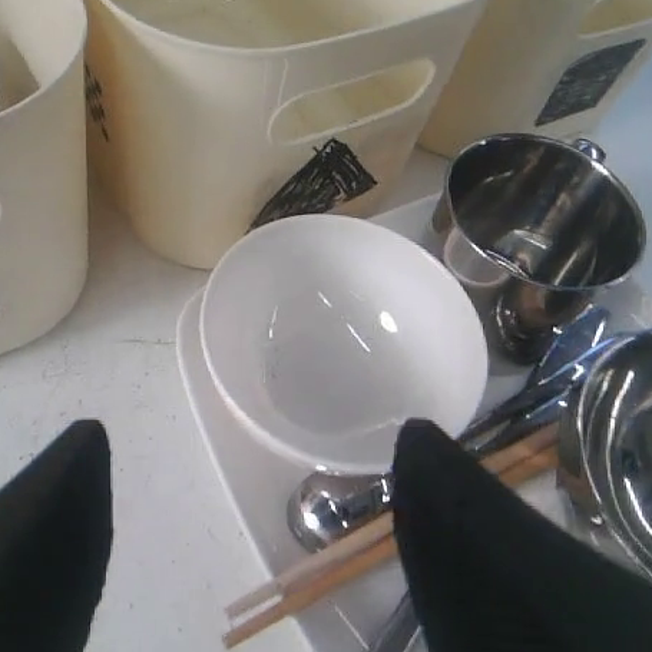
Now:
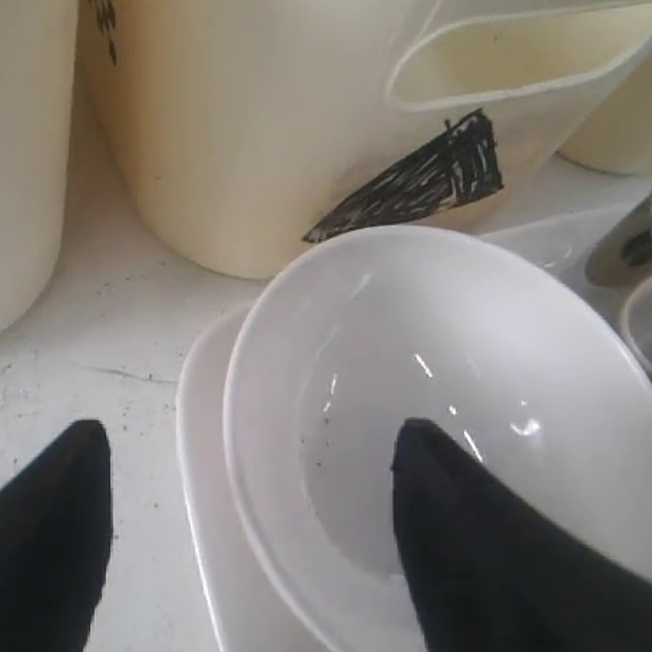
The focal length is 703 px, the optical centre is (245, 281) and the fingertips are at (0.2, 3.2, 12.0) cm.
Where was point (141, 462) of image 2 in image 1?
[160, 393]
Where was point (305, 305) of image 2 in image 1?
[242, 272]
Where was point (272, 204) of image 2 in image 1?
[219, 215]
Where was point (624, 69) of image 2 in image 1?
[427, 98]
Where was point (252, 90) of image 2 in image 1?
[191, 148]
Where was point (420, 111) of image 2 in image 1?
[293, 145]
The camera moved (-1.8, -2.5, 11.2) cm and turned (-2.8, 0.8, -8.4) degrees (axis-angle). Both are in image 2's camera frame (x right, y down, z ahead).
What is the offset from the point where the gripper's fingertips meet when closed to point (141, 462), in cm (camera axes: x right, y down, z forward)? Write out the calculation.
Same point in image 1: (160, 393)
Lens distortion: small
Corrected for the turn = (160, 393) rotated by (2.8, -0.8, 8.4) degrees = (138, 344)
Parallax in y = 344 - 462 = -118 px
Pixels from centre = 344 - 281 = 63 px
Depth = (focal length · move down - pixels from centre · move ahead) / parallax = (703 · (-2.5) - 63 · 11.2) / (-118) = (-1757.5 - 705.6) / (-118) = -2463.1 / (-118) = 20.9 cm
Right of the camera = (x - centre x) · depth / focal length = (141 - 245) · 20.9 / 703 = -3.1 cm
Down from the camera = (y - centre y) · depth / focal length = (462 - 281) · 20.9 / 703 = 5.4 cm
From the fingertips = (right, down, depth) - fingertips = (-3.1, 5.4, 20.9) - (0.2, 3.2, 12.0) = (-3.3, 2.2, 8.9) cm
Between the fingers? no
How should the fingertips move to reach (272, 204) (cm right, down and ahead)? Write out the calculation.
Same point in image 1: (219, 215)
Lens distortion: small
Corrected for the turn = (219, 215) rotated by (2.8, -0.8, 8.4) degrees = (222, 176)
Parallax in x = 222 - 272 = -50 px
Pixels from centre = 222 - 245 = -23 px
Depth = (focal length · move right - pixels from centre · move ahead) / parallax = (703 · (-1.8) - (-23) · 11.2) / (-50) = (-1265.4 - (-257.6)) / (-50) = -1007.8 / (-50) = 20.2 cm
Right of the camera = (x - centre x) · depth / focal length = (272 - 245) · 20.2 / 703 = 0.8 cm
Down from the camera = (y - centre y) · depth / focal length = (204 - 281) · 20.2 / 703 = -2.2 cm
From the fingertips = (right, down, depth) - fingertips = (0.8, -2.2, 20.2) - (0.2, 3.2, 12.0) = (0.6, -5.4, 8.2) cm
Between the fingers? no
